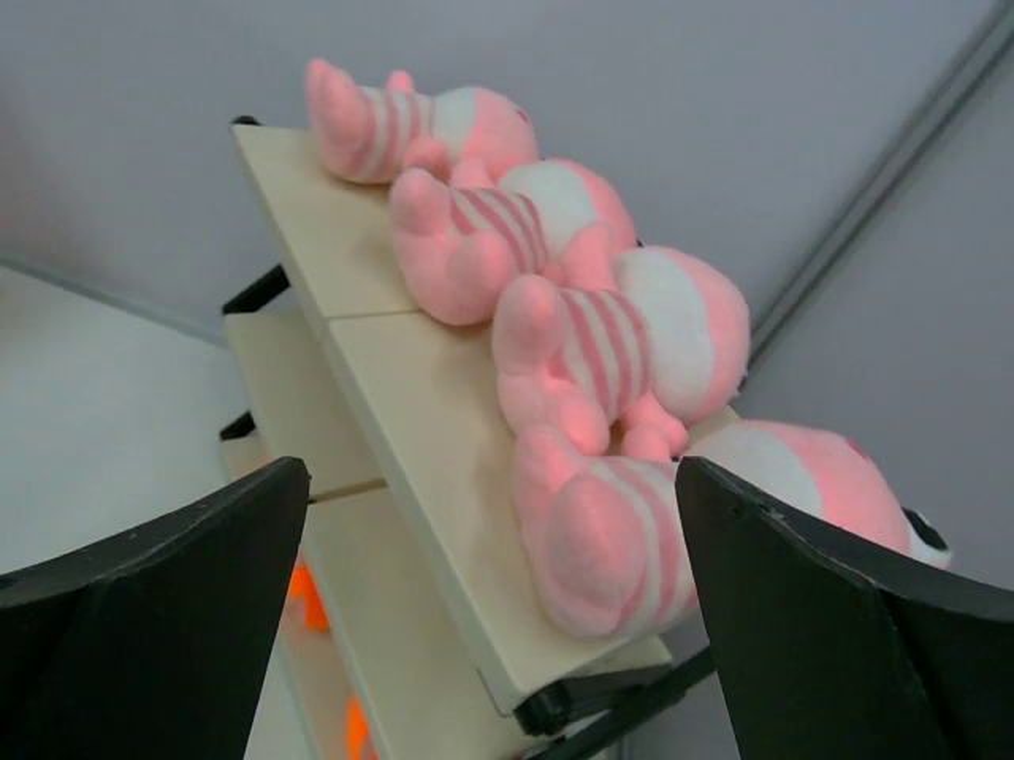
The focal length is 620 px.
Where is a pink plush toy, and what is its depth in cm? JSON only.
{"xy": [374, 133], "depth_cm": 42.5}
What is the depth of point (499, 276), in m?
0.33
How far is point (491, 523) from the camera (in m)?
0.30
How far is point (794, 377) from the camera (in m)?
0.71
